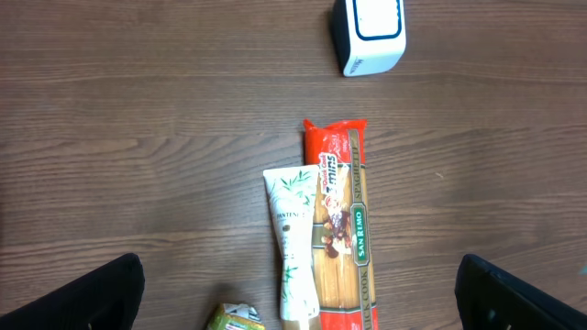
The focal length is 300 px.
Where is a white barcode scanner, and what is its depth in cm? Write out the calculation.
Location: (368, 27)
Edge pixels: (333, 38), (405, 38)
Span in the image = 405 - 333 = 72 px
Physical span ≈ 10.5 cm
Depth = focal length * physical span / span in the image = 300 * 10.5 / 72 = 43.8 cm
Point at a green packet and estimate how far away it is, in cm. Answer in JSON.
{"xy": [235, 316], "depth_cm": 33.4}
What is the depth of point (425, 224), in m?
0.447
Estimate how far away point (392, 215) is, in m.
0.439
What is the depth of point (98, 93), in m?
0.391
